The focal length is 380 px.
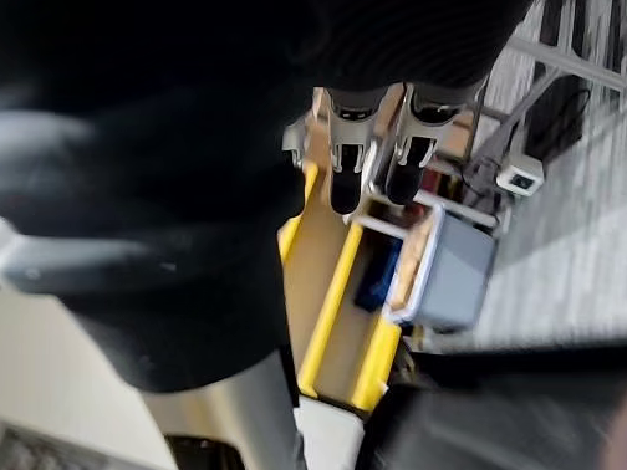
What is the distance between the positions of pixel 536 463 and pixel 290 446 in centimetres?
18.7

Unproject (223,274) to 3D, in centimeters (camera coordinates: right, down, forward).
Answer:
(-1.6, 0.7, 6.5)

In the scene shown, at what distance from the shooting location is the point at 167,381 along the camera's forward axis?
6.7 centimetres

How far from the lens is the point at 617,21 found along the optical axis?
1001 millimetres

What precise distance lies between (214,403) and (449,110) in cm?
10.8

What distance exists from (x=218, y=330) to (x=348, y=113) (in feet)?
0.329

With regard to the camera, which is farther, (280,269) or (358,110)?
(358,110)

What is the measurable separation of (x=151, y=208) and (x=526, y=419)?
7.41 inches

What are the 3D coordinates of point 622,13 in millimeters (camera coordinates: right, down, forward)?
(803, -576, 993)

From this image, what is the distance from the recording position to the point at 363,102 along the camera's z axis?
0.420 feet

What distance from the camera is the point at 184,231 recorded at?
0.058 metres

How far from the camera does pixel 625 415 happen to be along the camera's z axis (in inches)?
7.23

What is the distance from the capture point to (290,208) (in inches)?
2.81

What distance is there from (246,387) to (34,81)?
0.190 ft

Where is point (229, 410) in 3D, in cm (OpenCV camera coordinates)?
(-1.6, 3.4, 7.0)

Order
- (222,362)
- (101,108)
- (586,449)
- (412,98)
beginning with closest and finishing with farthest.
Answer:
1. (101,108)
2. (222,362)
3. (412,98)
4. (586,449)

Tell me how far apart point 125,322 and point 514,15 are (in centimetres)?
9.0

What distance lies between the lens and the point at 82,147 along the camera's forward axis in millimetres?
50

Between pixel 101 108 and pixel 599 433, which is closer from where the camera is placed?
pixel 101 108

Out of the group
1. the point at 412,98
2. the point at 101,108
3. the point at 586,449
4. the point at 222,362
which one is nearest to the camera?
the point at 101,108

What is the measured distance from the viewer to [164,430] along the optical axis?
72 mm

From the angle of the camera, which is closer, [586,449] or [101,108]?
[101,108]

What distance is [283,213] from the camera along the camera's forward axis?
0.229 feet
